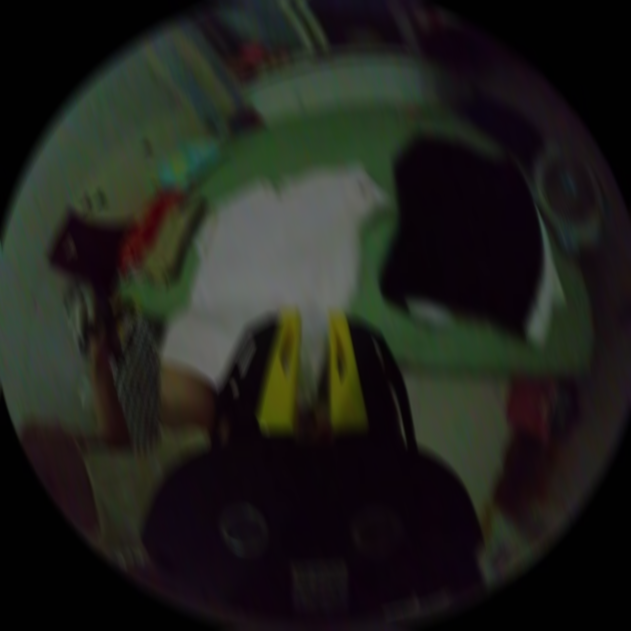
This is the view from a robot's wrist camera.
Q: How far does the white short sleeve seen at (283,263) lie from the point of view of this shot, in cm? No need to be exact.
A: In camera coordinates, the white short sleeve seen at (283,263) has a depth of 40 cm.
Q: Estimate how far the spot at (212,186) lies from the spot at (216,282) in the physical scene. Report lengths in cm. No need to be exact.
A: The actual distance between the spot at (216,282) and the spot at (212,186) is close to 68 cm.
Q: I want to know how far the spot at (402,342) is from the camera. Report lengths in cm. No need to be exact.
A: From the viewpoint of this photo, the spot at (402,342) is 31 cm away.
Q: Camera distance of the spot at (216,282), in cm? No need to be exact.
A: The spot at (216,282) has a depth from the camera of 45 cm.
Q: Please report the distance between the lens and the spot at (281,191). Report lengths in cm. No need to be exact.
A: From the viewpoint of this photo, the spot at (281,191) is 47 cm away.
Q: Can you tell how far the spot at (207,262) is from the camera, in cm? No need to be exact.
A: The distance from the camera to the spot at (207,262) comes out to 49 cm.
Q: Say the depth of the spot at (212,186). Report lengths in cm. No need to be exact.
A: In this image, the depth of the spot at (212,186) is roughly 69 cm.
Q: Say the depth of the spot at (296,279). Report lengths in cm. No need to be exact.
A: The estimated depth of the spot at (296,279) from the camera is 38 cm.
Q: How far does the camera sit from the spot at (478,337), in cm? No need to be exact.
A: In camera coordinates, the spot at (478,337) has a depth of 27 cm.
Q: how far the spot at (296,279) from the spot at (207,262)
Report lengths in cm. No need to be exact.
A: The spot at (207,262) lies at a distance from the spot at (296,279) of about 33 cm.
